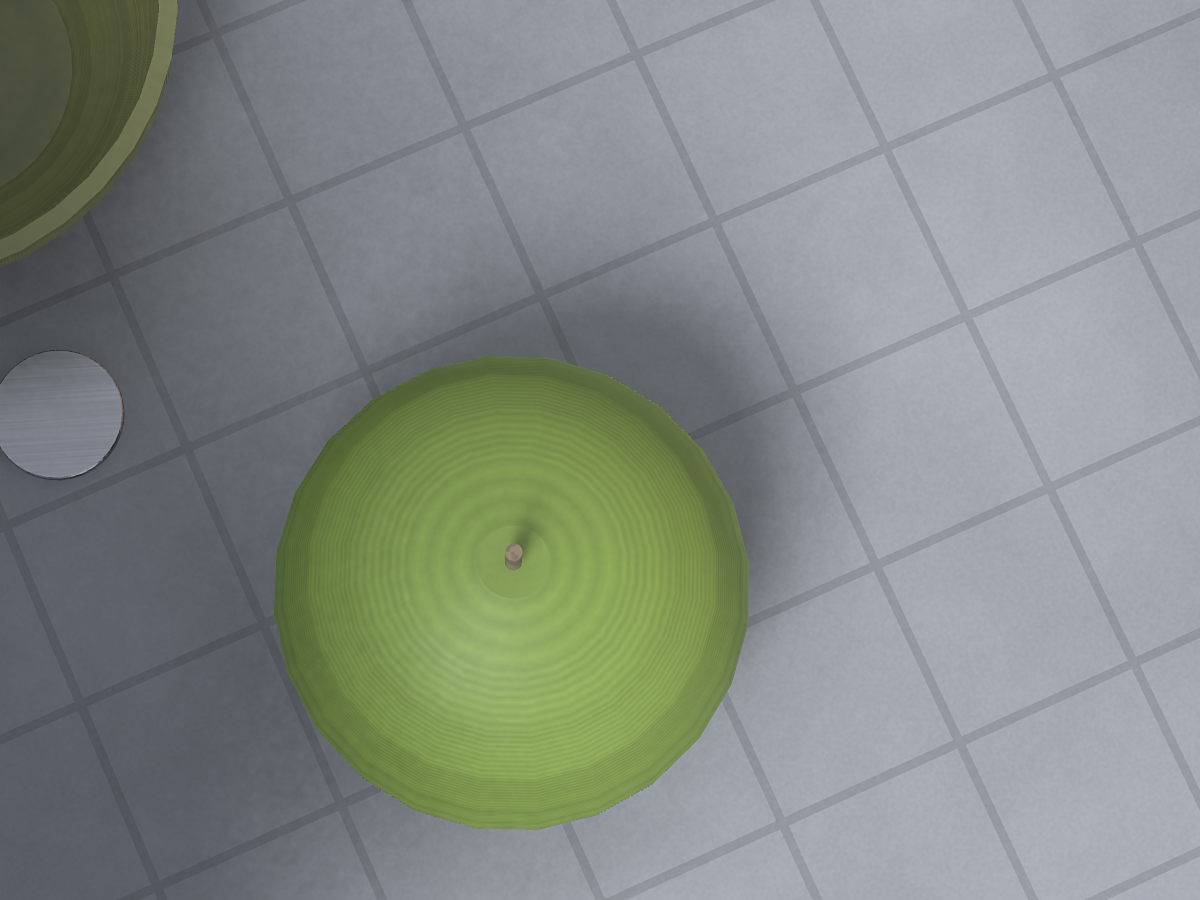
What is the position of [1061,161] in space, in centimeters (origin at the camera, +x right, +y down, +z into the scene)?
(8.2, -5.1, 49.2)

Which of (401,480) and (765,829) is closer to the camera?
(401,480)

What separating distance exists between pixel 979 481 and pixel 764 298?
49mm

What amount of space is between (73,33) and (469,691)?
0.152 meters

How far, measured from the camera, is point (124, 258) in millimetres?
482

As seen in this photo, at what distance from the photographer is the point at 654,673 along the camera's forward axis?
1.352 ft

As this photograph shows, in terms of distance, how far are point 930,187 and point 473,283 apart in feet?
0.271

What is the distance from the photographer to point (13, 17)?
48.5 cm

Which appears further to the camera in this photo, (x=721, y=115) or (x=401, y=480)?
(x=721, y=115)

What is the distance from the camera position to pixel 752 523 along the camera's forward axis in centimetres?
47.8

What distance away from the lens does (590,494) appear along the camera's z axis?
16.14 inches

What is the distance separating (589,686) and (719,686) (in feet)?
0.092

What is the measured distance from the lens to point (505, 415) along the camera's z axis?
416mm

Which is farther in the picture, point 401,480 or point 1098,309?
point 1098,309

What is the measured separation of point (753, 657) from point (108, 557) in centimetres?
11.2

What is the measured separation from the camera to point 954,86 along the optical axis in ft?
1.619

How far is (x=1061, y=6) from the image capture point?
1.630 feet

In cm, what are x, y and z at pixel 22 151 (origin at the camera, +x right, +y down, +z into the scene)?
(-10.0, -5.2, 48.1)

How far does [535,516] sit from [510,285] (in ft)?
0.283

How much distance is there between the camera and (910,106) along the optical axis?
0.492 metres

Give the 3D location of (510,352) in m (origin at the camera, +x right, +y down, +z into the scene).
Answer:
(-0.016, -0.017, 0.482)
